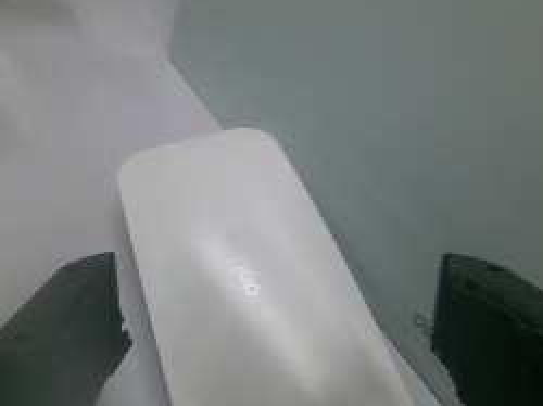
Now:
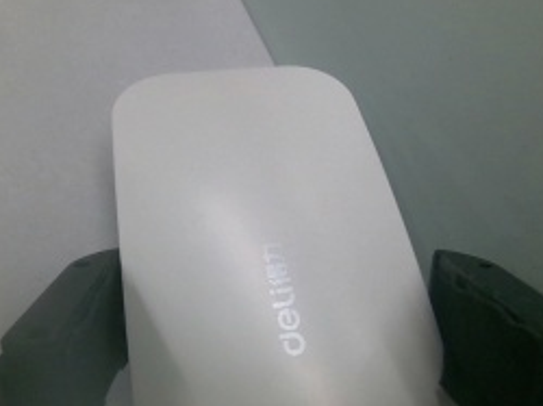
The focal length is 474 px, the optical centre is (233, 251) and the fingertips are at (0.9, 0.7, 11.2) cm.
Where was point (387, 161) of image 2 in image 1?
[315, 193]
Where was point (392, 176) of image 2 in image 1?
[320, 205]
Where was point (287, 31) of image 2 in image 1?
[230, 105]
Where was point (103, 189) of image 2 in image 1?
[118, 234]
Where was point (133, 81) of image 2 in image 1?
[129, 155]
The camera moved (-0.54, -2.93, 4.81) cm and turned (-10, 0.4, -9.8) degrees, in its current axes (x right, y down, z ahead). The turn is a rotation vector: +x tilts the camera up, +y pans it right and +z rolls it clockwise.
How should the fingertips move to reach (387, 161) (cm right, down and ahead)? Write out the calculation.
Same point in image 1: (315, 193)
Lens distortion: small
Without the rotation = (315, 193) rotated by (10, -0.4, 9.8) degrees = (331, 122)
Disparity in x = 331 - 387 = -56 px
Pixels from centre = 331 - 233 = 98 px
Depth = (focal length * move right - pixels from centre * move ahead) / disparity = (474 * (-0.54) - 98 * 4.81) / (-56) = (-255.96 - 471.38) / (-56) = -727.34 / (-56) = 13.0 cm
Right of the camera = (x - centre x) * depth / focal length = (387 - 233) * 13.0 / 474 = 4.2 cm
Down from the camera = (y - centre y) * depth / focal length = (161 - 251) * 13.0 / 474 = -2.5 cm
Offset = (right, down, depth) - fingertips = (4.2, -2.5, 13.0) - (0.9, 0.7, 11.2) = (3.3, -3.2, 1.8) cm
Between the fingers? no
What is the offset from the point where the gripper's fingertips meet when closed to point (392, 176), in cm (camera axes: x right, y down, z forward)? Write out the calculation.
Same point in image 1: (320, 205)
Lens distortion: small
Without the rotation = (320, 205) rotated by (10, -0.4, 9.8) degrees = (333, 136)
Disparity in x = 333 - 392 = -59 px
Pixels from centre = 333 - 233 = 100 px
Depth = (focal length * move right - pixels from centre * move ahead) / disparity = (474 * (-0.54) - 100 * 4.81) / (-59) = (-255.96 - 481) / (-59) = -736.96 / (-59) = 12.5 cm
Right of the camera = (x - centre x) * depth / focal length = (392 - 233) * 12.5 / 474 = 4.2 cm
Down from the camera = (y - centre y) * depth / focal length = (176 - 251) * 12.5 / 474 = -2.0 cm
Offset = (right, down, depth) - fingertips = (4.2, -2.0, 12.5) - (0.9, 0.7, 11.2) = (3.3, -2.7, 1.3) cm
Between the fingers? no
